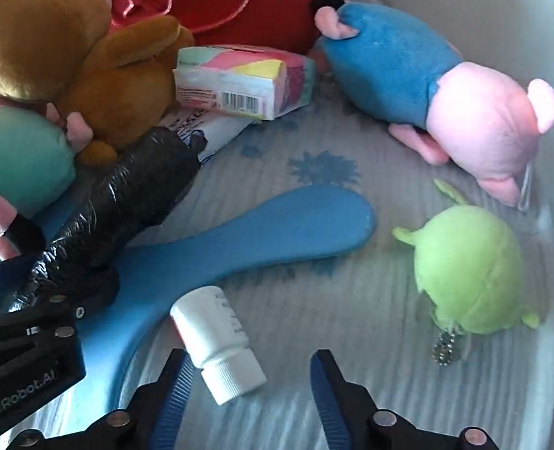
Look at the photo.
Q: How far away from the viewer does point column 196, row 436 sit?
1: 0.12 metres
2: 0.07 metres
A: 1
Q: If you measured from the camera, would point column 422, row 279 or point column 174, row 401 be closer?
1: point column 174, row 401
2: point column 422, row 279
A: 1
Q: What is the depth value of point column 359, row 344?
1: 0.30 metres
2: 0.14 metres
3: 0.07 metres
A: 2
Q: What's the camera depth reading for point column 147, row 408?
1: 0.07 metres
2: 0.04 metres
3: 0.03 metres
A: 1
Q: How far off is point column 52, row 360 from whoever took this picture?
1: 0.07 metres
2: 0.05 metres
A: 1
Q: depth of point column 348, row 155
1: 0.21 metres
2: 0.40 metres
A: 1
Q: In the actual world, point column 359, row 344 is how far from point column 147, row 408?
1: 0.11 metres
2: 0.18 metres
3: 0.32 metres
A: 1
